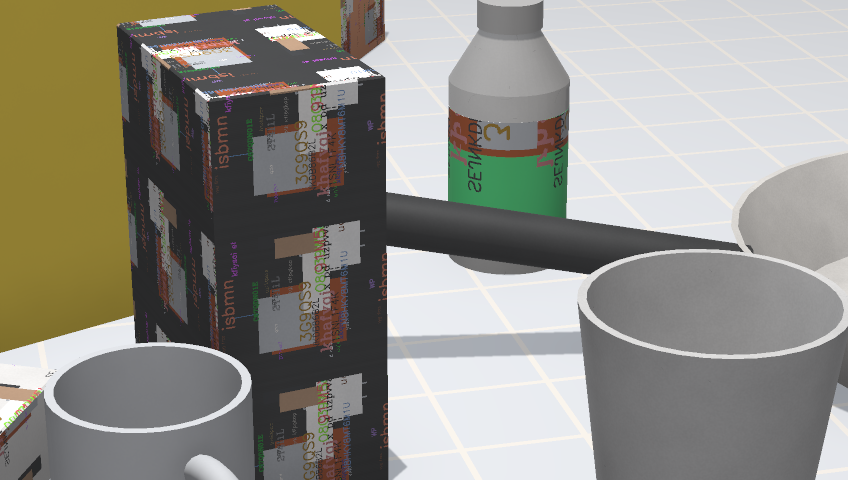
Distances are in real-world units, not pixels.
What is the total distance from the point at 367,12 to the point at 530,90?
36.7 centimetres

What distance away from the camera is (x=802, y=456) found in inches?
24.77

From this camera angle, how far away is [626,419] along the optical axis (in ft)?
2.05

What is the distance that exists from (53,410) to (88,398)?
0.04m

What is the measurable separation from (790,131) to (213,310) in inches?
20.24

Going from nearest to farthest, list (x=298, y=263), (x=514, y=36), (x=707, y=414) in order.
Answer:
(x=707, y=414)
(x=298, y=263)
(x=514, y=36)

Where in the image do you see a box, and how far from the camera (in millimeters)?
[265, 224], 685 millimeters

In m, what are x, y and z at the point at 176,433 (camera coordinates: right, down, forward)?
(-0.075, 0.059, 0.609)

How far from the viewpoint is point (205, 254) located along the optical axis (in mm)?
690

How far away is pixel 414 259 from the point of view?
94.5 centimetres

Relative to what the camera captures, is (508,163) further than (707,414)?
Yes

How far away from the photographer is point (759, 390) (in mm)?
606

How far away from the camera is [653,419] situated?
0.62 meters

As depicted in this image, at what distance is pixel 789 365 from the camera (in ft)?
1.99

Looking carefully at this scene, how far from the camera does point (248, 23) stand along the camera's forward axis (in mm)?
745

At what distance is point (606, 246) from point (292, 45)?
0.585 ft

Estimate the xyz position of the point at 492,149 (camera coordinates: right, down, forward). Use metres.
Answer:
(0.031, -0.041, 0.906)

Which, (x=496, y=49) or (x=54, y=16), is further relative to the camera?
(x=496, y=49)
